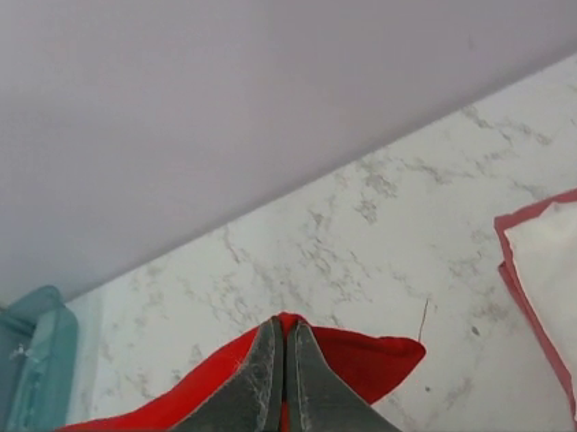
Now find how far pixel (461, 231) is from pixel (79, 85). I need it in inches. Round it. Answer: 21
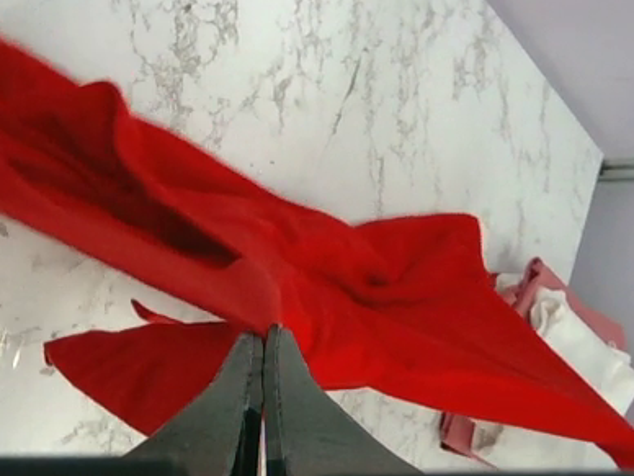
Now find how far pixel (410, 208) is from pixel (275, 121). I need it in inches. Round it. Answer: 8
